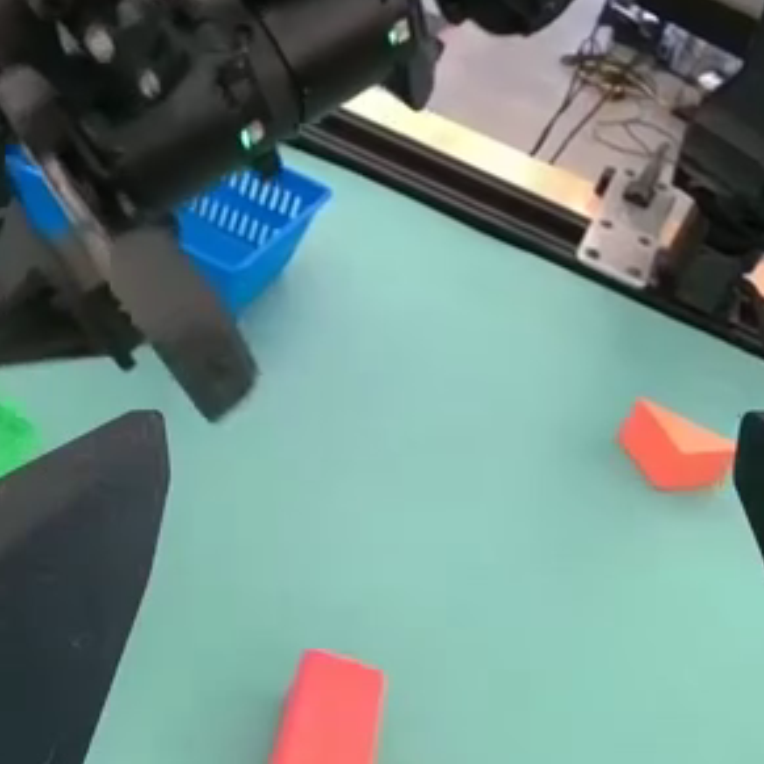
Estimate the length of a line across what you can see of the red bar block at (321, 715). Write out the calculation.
Real span ~ 3.2 cm
Edges: (283, 710), (379, 725)
Span in the image = sqrt((379 - 283)**2 + (725 - 710)**2) = 97 px
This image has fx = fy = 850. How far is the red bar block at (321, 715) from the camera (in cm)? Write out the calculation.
Distance = focal length * real span / span in the image = 850 * 3.2 / 97 = 28.0 cm
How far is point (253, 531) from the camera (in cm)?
36.7
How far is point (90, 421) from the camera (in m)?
0.39
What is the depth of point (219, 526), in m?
0.36
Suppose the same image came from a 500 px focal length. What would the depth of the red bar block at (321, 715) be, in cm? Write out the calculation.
Distance = focal length * real span / span in the image = 500 * 3.2 / 97 = 16.5 cm
